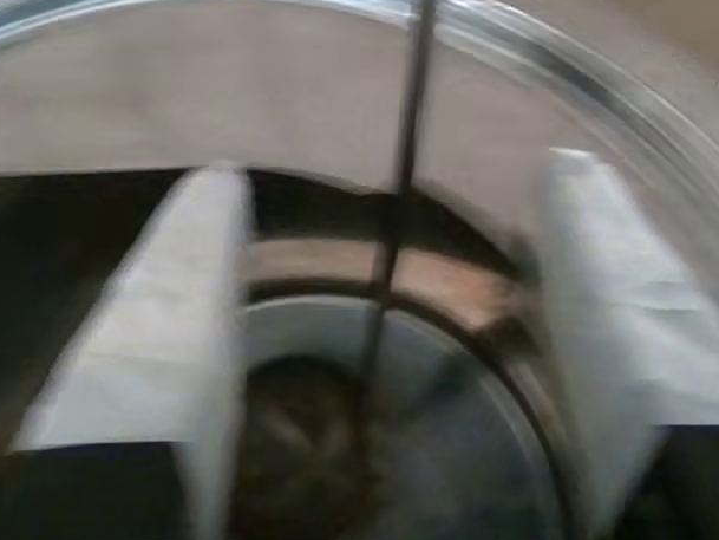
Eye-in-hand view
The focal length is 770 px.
### Tell me how far into the scene the stainless lid at (299, 85) sits, measured from the camera.
0.149 meters.

### From the camera, how far is point (442, 75)?
0.147 meters.

### Tell me the distance from the camera to point (122, 93).
0.151 meters.

### So how far is the stainless lid at (299, 85) from point (567, 106)?
0.051 meters.

### So is point (95, 90) further from the camera than 0.093 meters, would you say? Answer yes or no.
Yes.

### What is the distance between the camera and point (636, 43)?
0.144 meters.

